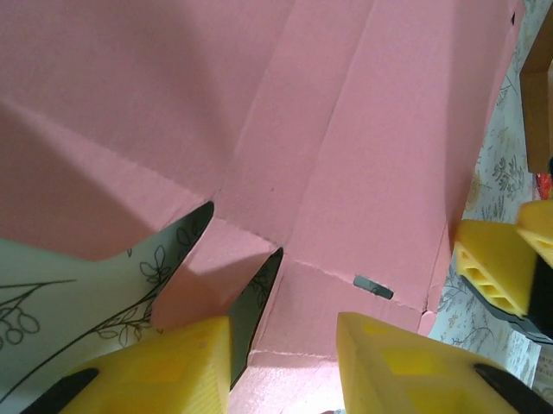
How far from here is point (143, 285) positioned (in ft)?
0.27

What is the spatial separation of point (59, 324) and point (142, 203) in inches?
1.23

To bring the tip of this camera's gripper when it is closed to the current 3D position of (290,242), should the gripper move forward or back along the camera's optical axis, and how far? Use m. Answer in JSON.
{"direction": "forward", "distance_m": 0.018}

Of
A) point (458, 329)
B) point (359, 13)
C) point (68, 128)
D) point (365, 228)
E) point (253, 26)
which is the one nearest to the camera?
point (68, 128)

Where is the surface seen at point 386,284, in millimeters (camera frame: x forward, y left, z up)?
(156, -50, -36)

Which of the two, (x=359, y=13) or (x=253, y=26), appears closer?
(x=253, y=26)

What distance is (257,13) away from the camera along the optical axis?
8.9cm

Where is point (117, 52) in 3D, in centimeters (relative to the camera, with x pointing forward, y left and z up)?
(7.0, 3.4, 3.3)

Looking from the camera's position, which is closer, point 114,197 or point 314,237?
point 114,197

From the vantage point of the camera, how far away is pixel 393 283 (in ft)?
0.52

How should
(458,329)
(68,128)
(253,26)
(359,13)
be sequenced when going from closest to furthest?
1. (68,128)
2. (253,26)
3. (359,13)
4. (458,329)

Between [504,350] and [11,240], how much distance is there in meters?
0.49

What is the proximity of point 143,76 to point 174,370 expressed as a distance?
6.2cm

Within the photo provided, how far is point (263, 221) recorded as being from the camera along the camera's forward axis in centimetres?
10.3

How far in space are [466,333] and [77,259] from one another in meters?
0.30

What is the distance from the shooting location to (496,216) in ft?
0.93

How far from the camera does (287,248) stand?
0.11m

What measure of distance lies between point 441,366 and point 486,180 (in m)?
0.23

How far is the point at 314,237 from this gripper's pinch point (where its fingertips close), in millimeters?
36

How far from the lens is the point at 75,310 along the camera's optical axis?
7.3cm

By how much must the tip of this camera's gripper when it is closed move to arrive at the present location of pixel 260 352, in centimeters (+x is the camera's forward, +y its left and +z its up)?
(1.5, 0.8, -1.3)

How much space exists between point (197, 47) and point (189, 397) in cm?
7.4

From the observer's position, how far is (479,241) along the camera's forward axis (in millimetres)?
197

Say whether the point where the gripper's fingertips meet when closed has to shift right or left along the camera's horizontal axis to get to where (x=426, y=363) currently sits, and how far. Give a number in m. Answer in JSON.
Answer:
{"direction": "right", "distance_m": 0.029}

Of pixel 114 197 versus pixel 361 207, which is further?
pixel 361 207

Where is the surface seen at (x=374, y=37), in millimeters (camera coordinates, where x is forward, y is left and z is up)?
(127, -36, 65)

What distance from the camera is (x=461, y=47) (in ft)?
0.59
